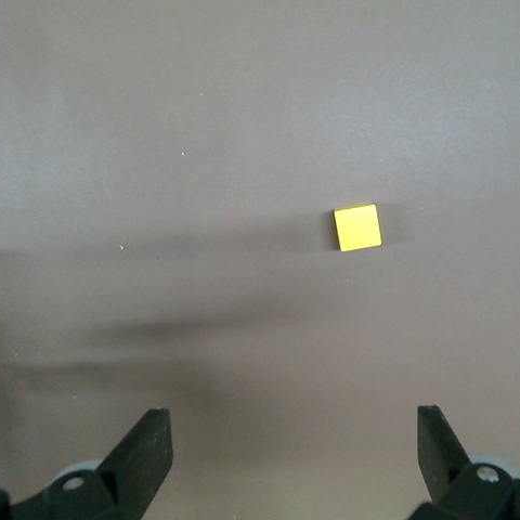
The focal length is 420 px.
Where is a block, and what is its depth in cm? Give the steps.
Location: (356, 222)
Edge pixels: (354, 207), (361, 249)
Size in pixels = √((361 − 354)² + (249 − 207)²) = 43 px
Real size ≈ 5.2 cm
Depth = focal length × real size ÷ size in pixels = 420 × 5.2 ÷ 43 = 50.8 cm
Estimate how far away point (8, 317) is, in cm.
58.0
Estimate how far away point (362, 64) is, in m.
0.51
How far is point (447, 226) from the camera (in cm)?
54.3
